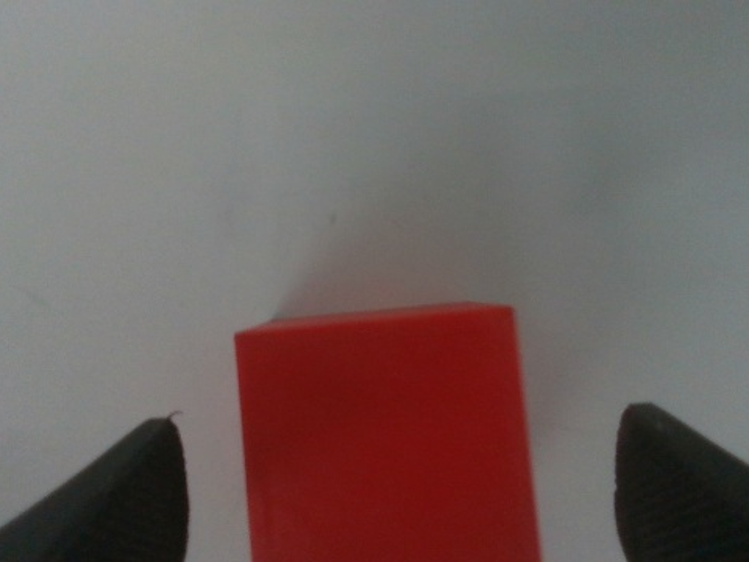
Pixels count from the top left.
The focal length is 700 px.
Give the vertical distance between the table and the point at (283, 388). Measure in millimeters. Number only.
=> 46
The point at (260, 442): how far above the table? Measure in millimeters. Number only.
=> 46
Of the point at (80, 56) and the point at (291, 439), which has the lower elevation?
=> point at (80, 56)
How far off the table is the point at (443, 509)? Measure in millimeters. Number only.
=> 48
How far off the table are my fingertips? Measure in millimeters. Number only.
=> 49
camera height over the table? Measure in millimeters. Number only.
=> 167
